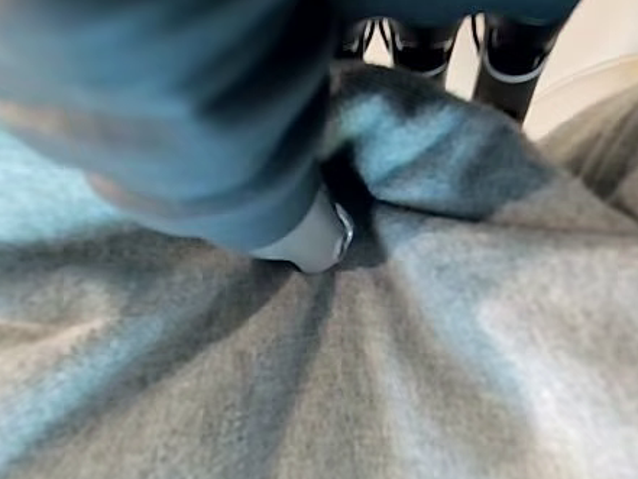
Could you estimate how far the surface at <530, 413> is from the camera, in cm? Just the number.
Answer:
6.6
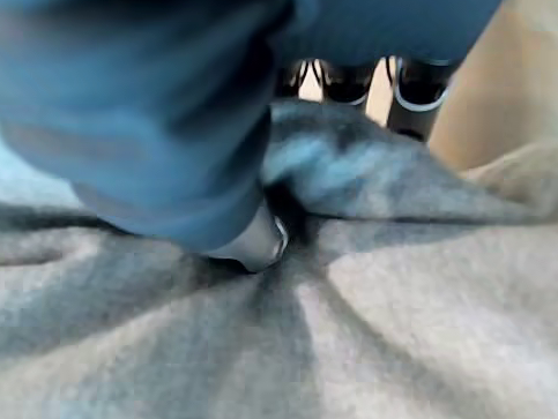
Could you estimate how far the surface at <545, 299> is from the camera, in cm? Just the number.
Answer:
8.4
